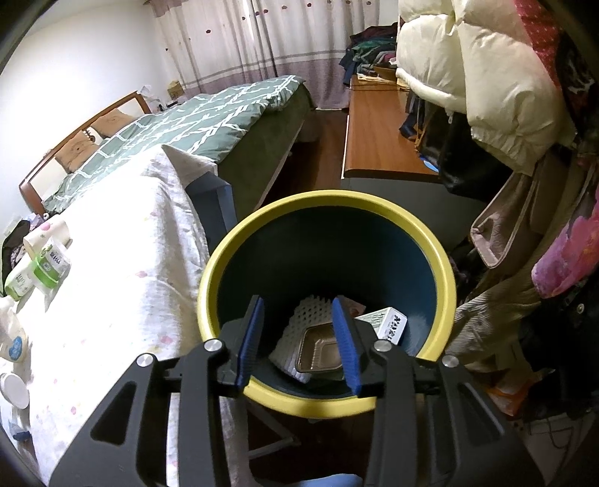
How far off is the point at (x=247, y=204) from whoever took this picture (inches)?
=> 37.7 inches.
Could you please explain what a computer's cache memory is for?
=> It keeps frequently used data close to the processor so that it can be accessed more quickly.
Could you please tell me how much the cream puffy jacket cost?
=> I'm sorry, but the photo can't tell me what the jacket cost.
Let me know the depth of the bin at (x=325, y=202). Measure in inches.
=> 10.4 inches.
Depth of the point at (x=240, y=300) from the viewer (inches)?
=> 9.6 inches.
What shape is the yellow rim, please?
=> Round, like a ring.
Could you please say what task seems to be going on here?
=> It looks like the gripper is putting items into a container or taking them out of it.
Which is closest to the camera between the point at (x=250, y=212) and the point at (x=441, y=97)?
=> The point at (x=441, y=97).
